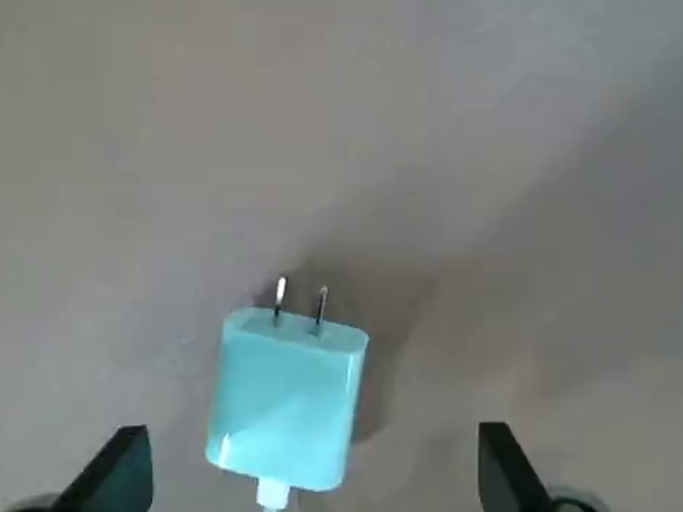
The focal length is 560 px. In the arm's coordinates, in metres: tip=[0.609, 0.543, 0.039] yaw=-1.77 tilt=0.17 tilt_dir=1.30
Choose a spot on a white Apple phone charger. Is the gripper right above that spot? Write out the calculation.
White Apple phone charger: at (285, 399)
Spot straight below the gripper: (320, 425)
Gap right in the image ~ -0.010 m
Gap up in the image ~ 0.007 m
Image right, in the arm's axes = (cos(yaw), sin(yaw)) = (cos(-1.77), sin(-1.77)) = (-0.198, -0.980)
Image up, in the arm's axes = (-sin(yaw), cos(yaw)) = (0.980, -0.198)
Move = gap right * image right + gap up * image up = -0.010 * (-0.198, -0.980) + 0.007 * (0.980, -0.198) = (0.009, 0.008) m
Goal = tip + move = (0.609, 0.543) + (0.009, 0.008) = (0.618, 0.551) m
Distance to move = sqrt(0.009**2 + 0.008**2) = 0.012 m
Lined up (within 0.02 m)? 0.012 < 0.02, so yes
